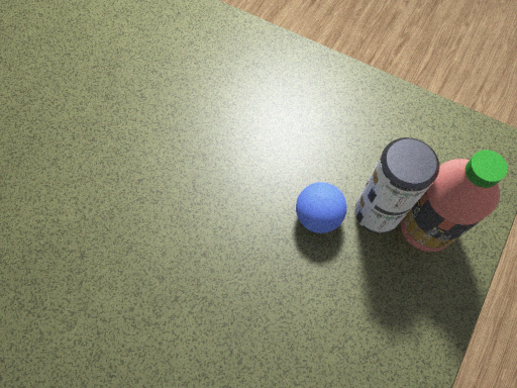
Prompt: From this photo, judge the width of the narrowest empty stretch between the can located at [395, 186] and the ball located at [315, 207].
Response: 14 mm

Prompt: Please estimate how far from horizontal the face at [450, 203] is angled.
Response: 60°

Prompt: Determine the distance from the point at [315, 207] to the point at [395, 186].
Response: 97 mm

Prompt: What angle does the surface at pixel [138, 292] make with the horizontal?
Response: 0°

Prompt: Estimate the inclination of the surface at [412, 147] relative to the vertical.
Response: 90°

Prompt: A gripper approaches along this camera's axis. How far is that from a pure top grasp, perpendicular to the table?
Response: 23°

